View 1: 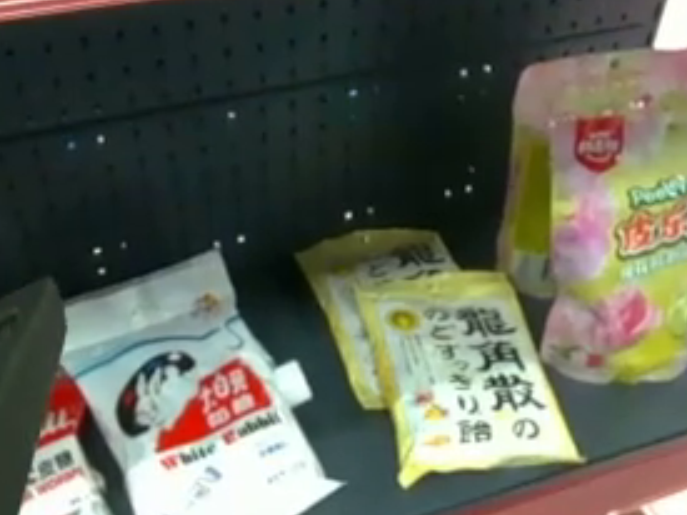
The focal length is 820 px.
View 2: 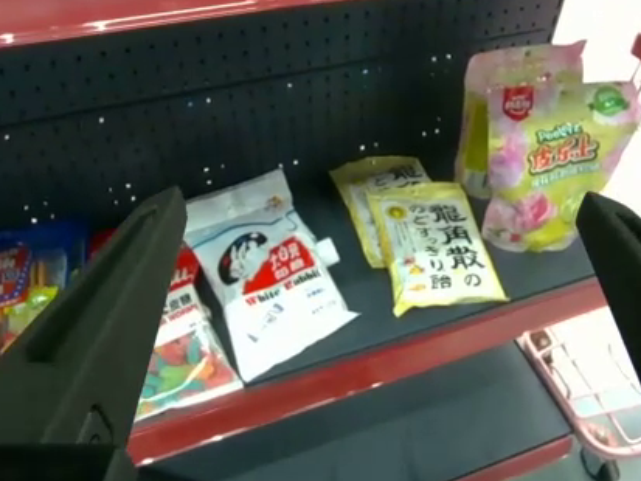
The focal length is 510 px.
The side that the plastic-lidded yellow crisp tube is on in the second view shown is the right.
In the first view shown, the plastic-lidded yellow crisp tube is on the right.
